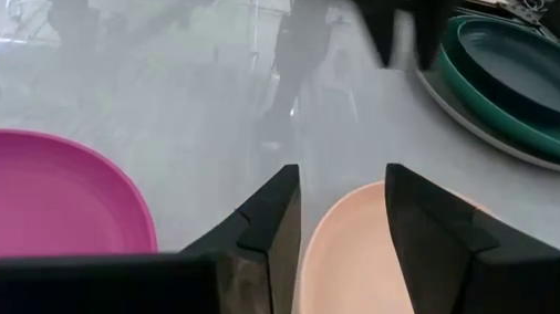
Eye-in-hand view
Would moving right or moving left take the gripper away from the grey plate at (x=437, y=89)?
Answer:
Left.
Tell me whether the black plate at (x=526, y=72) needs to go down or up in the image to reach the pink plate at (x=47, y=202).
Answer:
Down.
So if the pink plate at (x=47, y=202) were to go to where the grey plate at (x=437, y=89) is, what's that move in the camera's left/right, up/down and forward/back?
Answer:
Right: 30.1 centimetres / up: 8.8 centimetres / forward: 16.3 centimetres.
